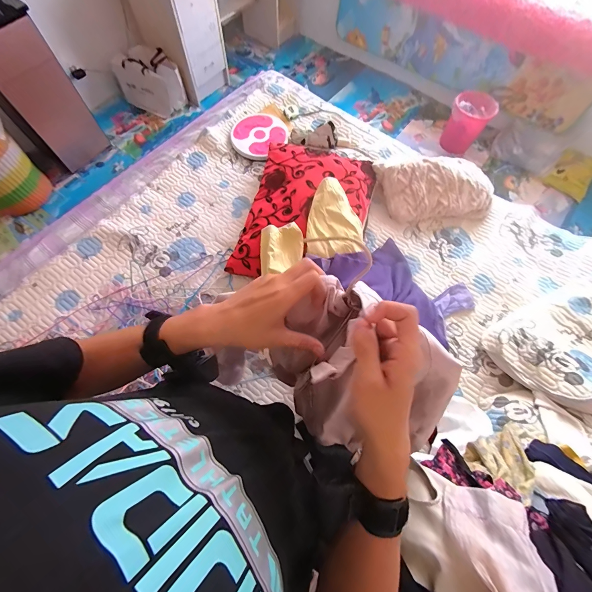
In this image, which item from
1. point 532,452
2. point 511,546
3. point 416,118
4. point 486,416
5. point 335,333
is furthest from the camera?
point 416,118

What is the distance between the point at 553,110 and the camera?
1.67m

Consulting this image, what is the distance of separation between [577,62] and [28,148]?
318.3 cm

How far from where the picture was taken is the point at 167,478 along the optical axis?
20.4 centimetres

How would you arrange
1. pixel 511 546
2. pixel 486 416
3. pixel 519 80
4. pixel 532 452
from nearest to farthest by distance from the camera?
pixel 511 546 → pixel 532 452 → pixel 486 416 → pixel 519 80

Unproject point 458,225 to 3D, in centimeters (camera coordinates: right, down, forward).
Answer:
(65.6, -28.7, 120.1)

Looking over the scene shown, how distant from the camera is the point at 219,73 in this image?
195.0cm

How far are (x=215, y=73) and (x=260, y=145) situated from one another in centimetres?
107.0

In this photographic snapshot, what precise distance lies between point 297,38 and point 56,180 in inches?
75.59

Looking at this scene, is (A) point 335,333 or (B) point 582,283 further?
(B) point 582,283

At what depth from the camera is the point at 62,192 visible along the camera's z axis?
175.1 centimetres

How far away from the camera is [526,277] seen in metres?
1.11

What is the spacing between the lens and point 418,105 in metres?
2.04

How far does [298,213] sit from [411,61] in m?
1.69

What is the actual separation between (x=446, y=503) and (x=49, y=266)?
139.3cm

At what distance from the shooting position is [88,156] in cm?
204.2

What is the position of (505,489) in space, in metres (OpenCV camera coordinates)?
(0.436, 0.404, 0.619)

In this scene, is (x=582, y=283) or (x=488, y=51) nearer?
(x=582, y=283)

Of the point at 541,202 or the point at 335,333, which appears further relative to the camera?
the point at 541,202

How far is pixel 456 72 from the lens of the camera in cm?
183.7

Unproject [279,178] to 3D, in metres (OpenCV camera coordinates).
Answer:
(-0.061, -0.440, 1.107)

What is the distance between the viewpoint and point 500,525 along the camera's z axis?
0.51 metres

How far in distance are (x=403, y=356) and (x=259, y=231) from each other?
2.855 feet
